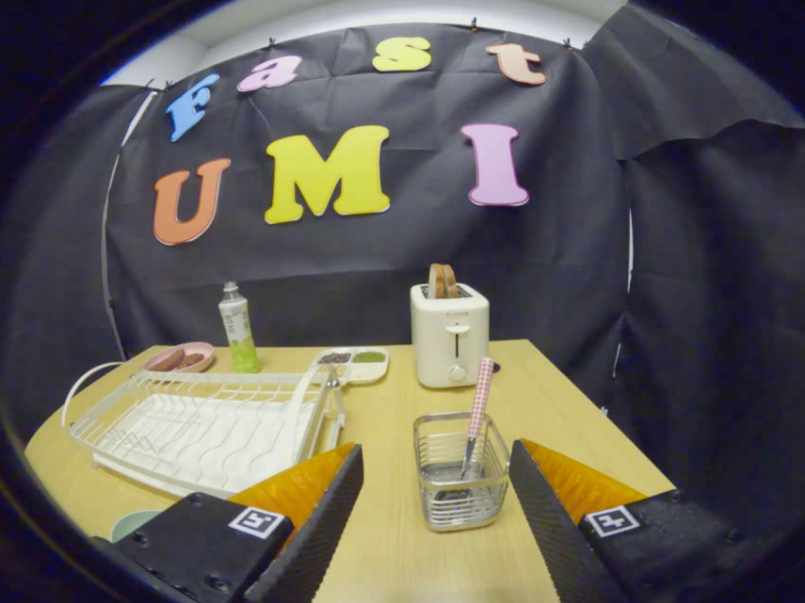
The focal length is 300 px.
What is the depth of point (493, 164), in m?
0.694
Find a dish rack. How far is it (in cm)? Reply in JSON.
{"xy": [194, 432], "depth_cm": 28.9}
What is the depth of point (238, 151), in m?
0.577
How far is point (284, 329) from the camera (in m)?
0.752
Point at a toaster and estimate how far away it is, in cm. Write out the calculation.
Pixel: (450, 322)
Edge pixels: (412, 335), (488, 335)
Apparent size = 488 - 412 = 76 px
True size: about 11.9 cm
Distance from the camera = focal length * true size / apparent size = 300 * 11.9 / 76 = 47.0 cm
